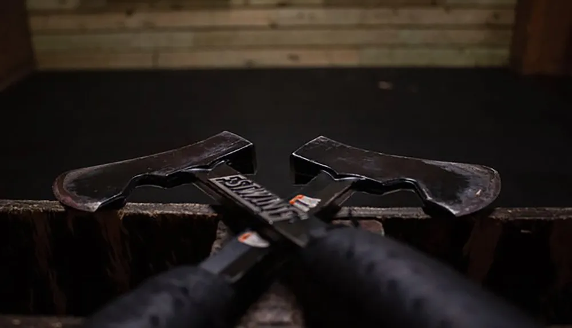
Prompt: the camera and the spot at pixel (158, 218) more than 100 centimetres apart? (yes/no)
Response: no

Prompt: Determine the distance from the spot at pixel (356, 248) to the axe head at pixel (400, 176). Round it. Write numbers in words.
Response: eleven centimetres

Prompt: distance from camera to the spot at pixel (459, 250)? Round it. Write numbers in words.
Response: sixty-two centimetres

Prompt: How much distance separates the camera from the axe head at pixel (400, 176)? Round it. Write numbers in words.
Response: sixty-three centimetres

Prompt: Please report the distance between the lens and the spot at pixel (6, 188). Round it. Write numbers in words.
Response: eighty-nine centimetres

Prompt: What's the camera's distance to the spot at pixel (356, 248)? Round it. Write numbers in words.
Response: fifty-three centimetres

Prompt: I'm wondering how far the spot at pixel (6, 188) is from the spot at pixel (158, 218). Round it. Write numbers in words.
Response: thirty-three centimetres

